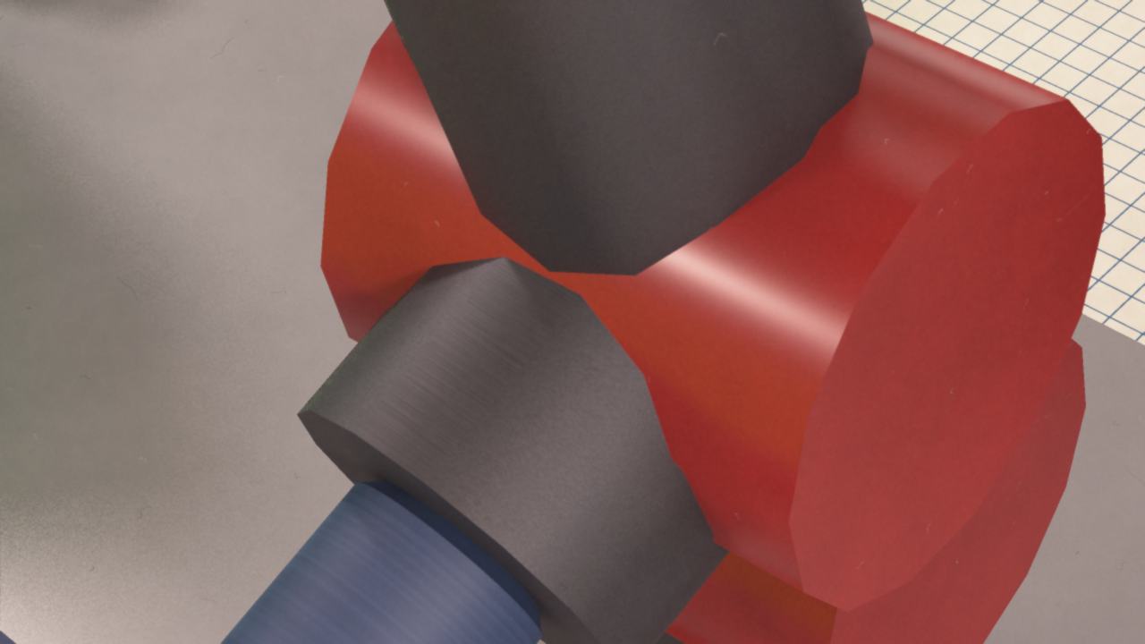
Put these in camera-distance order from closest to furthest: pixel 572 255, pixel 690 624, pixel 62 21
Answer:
pixel 572 255
pixel 690 624
pixel 62 21

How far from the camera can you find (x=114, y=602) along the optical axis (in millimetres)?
775

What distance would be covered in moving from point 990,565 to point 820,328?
0.171 m

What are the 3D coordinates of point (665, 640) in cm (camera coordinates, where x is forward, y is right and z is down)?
(60.3, 2.0, 6.7)

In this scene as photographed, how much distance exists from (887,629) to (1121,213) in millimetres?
1674

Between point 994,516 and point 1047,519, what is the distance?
30 millimetres

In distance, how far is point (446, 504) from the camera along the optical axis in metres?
0.459

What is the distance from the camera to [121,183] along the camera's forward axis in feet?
2.966

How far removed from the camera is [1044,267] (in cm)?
49.3

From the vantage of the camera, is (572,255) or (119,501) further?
(119,501)

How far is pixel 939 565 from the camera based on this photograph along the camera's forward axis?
1.885 ft

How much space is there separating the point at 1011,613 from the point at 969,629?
6.28 inches

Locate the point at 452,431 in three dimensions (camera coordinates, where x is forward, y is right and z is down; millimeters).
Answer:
(459, -19, 17)

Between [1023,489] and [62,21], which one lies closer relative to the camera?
[1023,489]

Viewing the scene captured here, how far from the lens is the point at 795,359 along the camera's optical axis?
1.455ft

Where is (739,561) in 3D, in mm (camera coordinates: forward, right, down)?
(554, 32, 46)

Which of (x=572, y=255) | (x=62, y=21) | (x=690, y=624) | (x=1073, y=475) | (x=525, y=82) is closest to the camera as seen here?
(x=525, y=82)

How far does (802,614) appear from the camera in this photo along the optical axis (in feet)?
1.799

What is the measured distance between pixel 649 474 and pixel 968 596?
0.152 m

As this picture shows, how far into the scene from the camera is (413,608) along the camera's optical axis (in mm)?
466

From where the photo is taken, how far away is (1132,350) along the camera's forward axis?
2.724 ft
